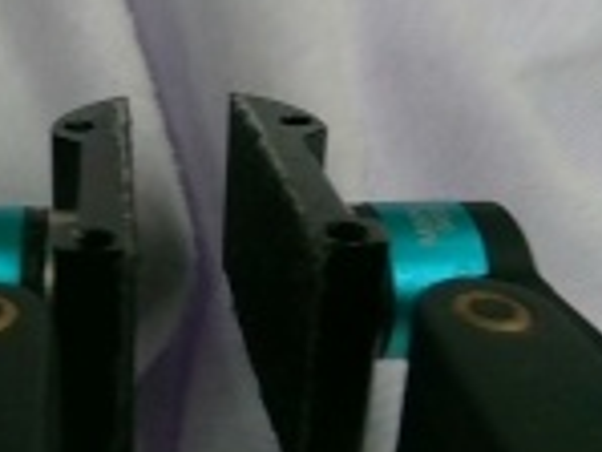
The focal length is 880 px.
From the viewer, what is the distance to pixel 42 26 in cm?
12.1

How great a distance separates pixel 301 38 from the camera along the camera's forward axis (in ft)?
0.40

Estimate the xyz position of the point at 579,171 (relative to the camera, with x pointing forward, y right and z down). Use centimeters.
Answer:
(14.9, 4.1, -0.9)

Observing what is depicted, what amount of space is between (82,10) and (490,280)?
73 millimetres

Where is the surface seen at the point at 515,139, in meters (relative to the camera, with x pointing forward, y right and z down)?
(0.136, 0.029, -0.013)

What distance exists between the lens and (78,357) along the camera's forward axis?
0.253 ft

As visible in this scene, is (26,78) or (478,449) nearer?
(478,449)

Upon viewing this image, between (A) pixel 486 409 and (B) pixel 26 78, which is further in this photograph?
(B) pixel 26 78

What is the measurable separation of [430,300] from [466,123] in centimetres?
6.2

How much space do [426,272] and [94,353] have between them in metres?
0.03

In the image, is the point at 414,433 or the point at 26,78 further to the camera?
the point at 26,78

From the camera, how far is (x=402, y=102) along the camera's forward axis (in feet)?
0.43

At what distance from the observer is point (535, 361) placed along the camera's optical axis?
0.07 metres

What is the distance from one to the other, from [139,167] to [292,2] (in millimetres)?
32

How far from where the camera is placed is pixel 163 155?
12.0 centimetres

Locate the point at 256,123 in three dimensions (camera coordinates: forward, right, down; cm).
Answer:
(9.7, -0.5, -1.1)

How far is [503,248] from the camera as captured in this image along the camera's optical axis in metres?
0.09

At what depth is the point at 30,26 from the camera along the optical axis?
12.2cm

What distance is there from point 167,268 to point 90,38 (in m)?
0.04

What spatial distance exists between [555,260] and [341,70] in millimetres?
37

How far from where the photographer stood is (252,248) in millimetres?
96
